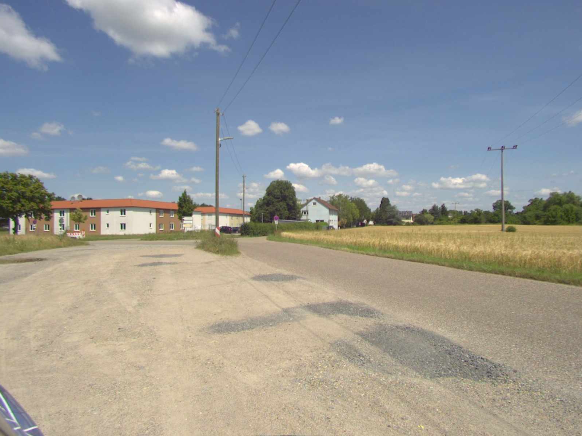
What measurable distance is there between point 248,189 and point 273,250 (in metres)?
37.2

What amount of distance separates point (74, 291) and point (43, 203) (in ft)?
181

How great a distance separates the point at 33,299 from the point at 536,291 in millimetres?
10222

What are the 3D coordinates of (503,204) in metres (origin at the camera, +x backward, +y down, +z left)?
(-53.81, -1.91, -31.45)

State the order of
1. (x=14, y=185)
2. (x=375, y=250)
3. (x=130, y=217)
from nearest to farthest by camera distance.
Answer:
(x=375, y=250), (x=14, y=185), (x=130, y=217)

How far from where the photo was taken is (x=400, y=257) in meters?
13.7

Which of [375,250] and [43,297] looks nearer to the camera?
[43,297]

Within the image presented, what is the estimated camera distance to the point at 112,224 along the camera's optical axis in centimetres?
7194

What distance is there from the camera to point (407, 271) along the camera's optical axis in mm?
10315

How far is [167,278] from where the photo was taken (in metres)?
10.6

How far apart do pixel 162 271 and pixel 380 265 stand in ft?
23.5

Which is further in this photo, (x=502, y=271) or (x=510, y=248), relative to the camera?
(x=510, y=248)

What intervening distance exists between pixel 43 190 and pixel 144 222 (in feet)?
71.6

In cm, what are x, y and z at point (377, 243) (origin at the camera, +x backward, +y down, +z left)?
(-1790, 124, -426)

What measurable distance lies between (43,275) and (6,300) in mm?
4394

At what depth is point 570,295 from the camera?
258 inches

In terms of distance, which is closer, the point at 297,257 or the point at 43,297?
the point at 43,297

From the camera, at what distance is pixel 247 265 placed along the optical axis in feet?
44.3

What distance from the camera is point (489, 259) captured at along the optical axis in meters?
11.8

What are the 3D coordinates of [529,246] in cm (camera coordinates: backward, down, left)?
(-1279, 96, -838)

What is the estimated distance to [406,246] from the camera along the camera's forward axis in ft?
52.2

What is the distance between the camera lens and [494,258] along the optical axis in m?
11.7

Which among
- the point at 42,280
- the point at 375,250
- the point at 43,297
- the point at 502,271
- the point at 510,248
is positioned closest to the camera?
the point at 43,297
